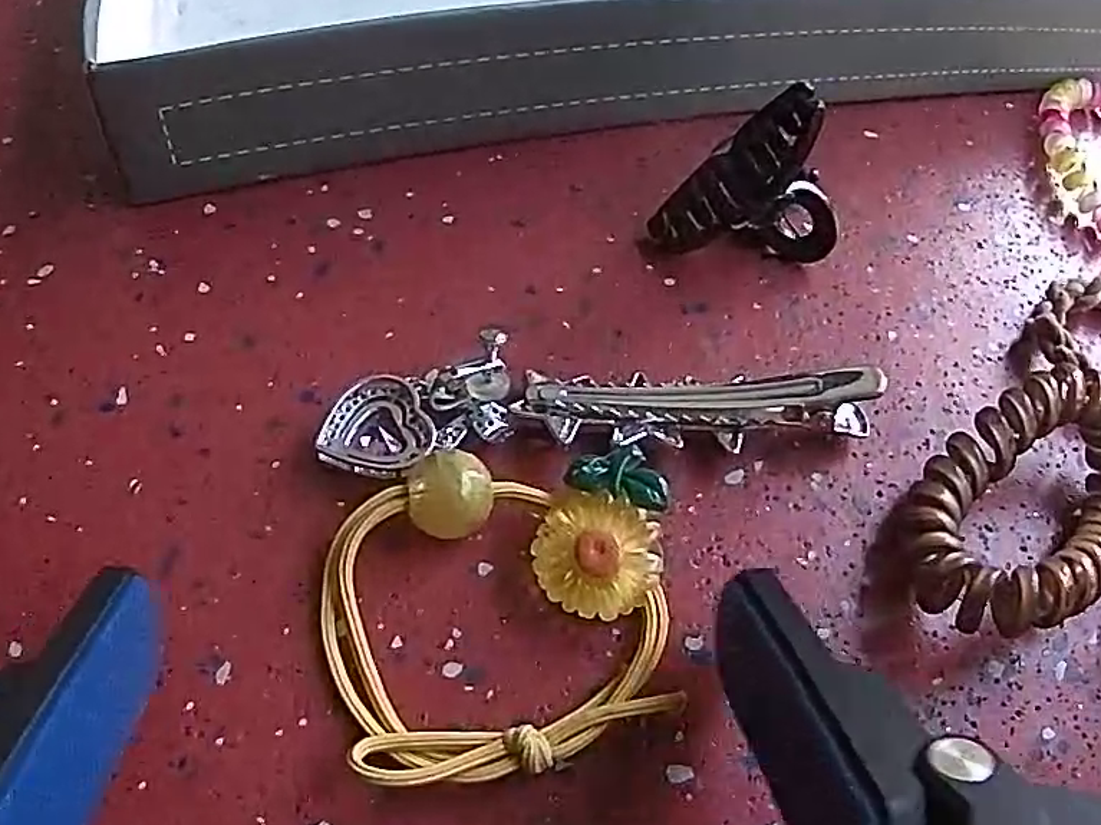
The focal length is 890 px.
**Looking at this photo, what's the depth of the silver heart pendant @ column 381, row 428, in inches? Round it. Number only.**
6

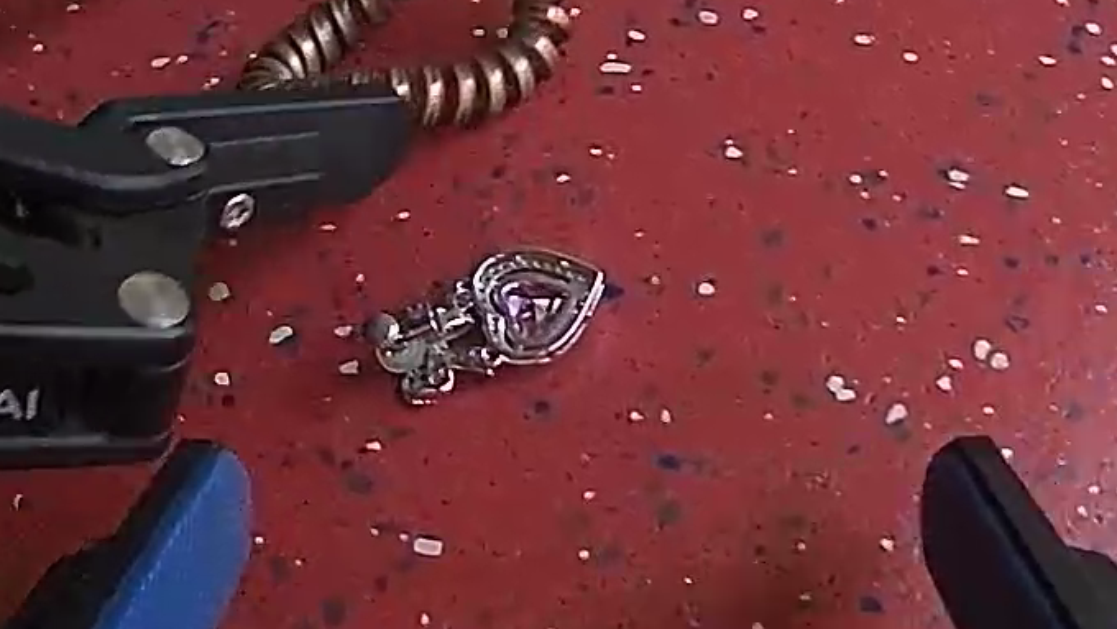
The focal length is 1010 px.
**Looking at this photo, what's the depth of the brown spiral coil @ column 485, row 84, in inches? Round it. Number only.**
6

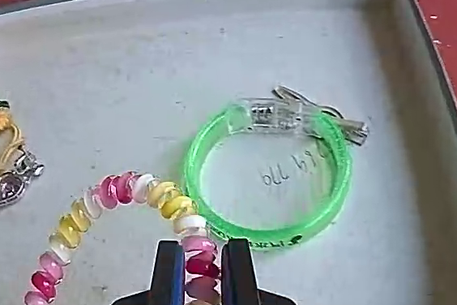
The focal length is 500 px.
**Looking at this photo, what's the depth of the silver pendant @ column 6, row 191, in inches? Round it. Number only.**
10

